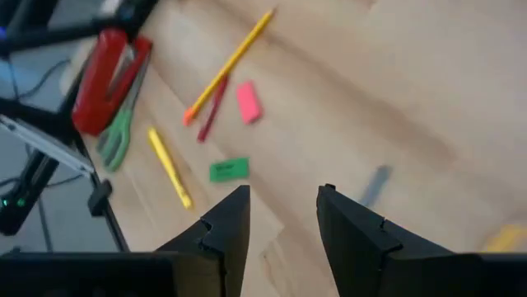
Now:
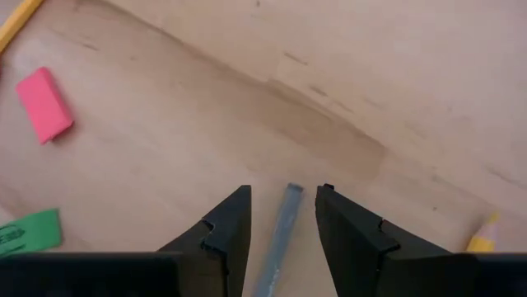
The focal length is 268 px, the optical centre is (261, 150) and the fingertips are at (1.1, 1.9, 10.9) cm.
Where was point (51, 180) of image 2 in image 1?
[247, 143]
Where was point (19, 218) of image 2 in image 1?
[230, 158]
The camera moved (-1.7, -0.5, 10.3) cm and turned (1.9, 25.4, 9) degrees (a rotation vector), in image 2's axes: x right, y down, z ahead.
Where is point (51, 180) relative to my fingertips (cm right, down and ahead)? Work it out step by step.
Match in image 1: (247, 143)
Lens distortion: small
Corrected for the turn = (247, 143) rotated by (-1.9, -25.4, -9) degrees = (116, 165)
Disparity in x = 116 − 51 = 65 px
Pixels from centre = 116 − 261 = -145 px
Depth = (focal length × move right − pixels from centre × move ahead) ÷ disparity = (268 × (-1.7) − (-145) × 10.3) ÷ 65 = (-455.6 − (-1493.5)) ÷ 65 = 1037.9 ÷ 65 = 16.0 cm
Right of the camera = (x − centre x) × depth ÷ focal length = (51 − 261) × 16.0 ÷ 268 = -12.5 cm
Down from the camera = (y − centre y) × depth ÷ focal length = (180 − 150) × 16.0 ÷ 268 = 1.8 cm
From the fingertips = (right, down, depth) − fingertips = (-12.5, 1.8, 16.0) − (1.1, 1.9, 10.9) = (-13.6, -0.1, 5.1) cm
If I closed now, would that point be between the fingertips? no
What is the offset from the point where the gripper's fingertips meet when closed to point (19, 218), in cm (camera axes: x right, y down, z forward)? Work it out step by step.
Match in image 1: (230, 158)
Lens distortion: small
Corrected for the turn = (230, 158) rotated by (-1.9, -25.4, -9) degrees = (97, 185)
Disparity in x = 97 − 19 = 78 px
Pixels from centre = 97 − 261 = -164 px
Depth = (focal length × move right − pixels from centre × move ahead) ÷ disparity = (268 × (-1.7) − (-164) × 10.3) ÷ 78 = (-455.6 − (-1689.2)) ÷ 78 = 1233.6 ÷ 78 = 15.8 cm
Right of the camera = (x − centre x) × depth ÷ focal length = (19 − 261) × 15.8 ÷ 268 = -14.3 cm
Down from the camera = (y − centre y) × depth ÷ focal length = (218 − 150) × 15.8 ÷ 268 = 4.0 cm
From the fingertips = (right, down, depth) − fingertips = (-14.3, 4.0, 15.8) − (1.1, 1.9, 10.9) = (-15.4, 2.1, 4.9) cm
If I closed now, would that point be between the fingertips? no
